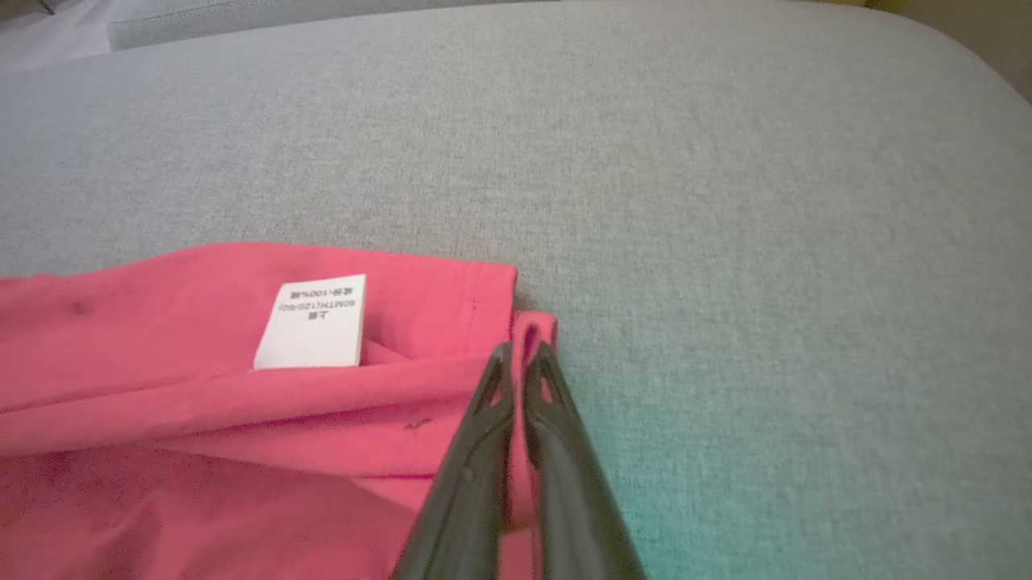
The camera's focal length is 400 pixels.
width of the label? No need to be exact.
3 cm
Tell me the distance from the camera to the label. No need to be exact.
11 cm
